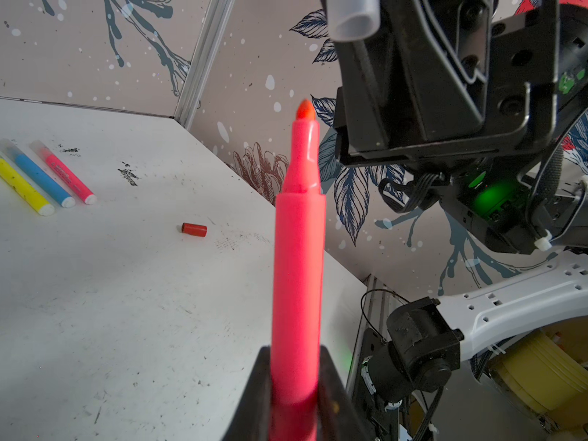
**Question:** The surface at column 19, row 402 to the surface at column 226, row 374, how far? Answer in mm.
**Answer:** 168 mm

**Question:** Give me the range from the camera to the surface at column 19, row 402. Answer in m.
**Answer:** 0.190 m

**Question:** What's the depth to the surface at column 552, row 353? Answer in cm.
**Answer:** 52.5 cm

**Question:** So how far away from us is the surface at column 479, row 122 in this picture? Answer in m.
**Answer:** 0.098 m

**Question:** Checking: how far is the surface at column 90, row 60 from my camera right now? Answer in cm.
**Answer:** 51.7 cm

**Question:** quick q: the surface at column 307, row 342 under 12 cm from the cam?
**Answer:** Yes

